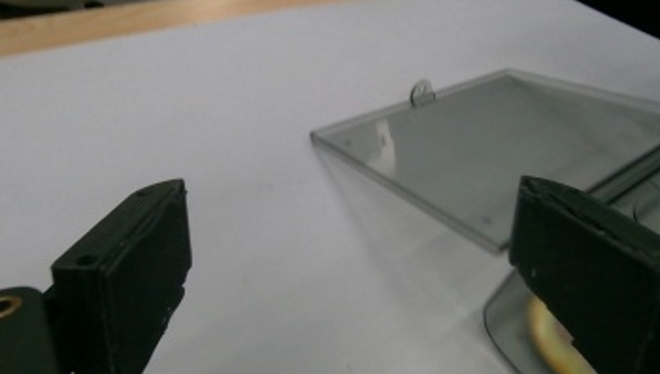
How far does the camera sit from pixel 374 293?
6.84 inches

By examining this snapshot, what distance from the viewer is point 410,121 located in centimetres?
26.0

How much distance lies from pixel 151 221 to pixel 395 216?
0.145 m

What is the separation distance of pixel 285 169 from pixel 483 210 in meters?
0.105

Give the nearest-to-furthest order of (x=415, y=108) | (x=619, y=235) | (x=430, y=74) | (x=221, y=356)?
(x=619, y=235) → (x=221, y=356) → (x=415, y=108) → (x=430, y=74)

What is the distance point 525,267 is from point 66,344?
9.0 centimetres

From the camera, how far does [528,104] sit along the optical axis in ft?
0.961

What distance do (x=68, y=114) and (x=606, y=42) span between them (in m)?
0.444

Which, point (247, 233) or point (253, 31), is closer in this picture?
point (247, 233)

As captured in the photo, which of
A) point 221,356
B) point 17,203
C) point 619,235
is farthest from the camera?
point 17,203

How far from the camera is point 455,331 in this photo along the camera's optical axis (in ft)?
0.551

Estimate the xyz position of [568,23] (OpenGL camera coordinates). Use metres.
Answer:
(0.231, 0.159, -0.405)

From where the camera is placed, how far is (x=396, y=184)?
220mm

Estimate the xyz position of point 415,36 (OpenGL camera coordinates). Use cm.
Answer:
(7.1, 12.5, -34.3)

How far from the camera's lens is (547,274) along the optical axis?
86 millimetres

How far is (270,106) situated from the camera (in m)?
0.251

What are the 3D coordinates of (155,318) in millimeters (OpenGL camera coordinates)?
(-33, -25, -76)

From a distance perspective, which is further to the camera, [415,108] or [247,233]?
[415,108]

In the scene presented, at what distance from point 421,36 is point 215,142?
21.1cm

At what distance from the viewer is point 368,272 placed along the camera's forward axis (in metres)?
0.180

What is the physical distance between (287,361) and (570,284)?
10.3cm

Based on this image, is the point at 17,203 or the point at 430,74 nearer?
the point at 17,203

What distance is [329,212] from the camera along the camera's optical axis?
0.657 ft
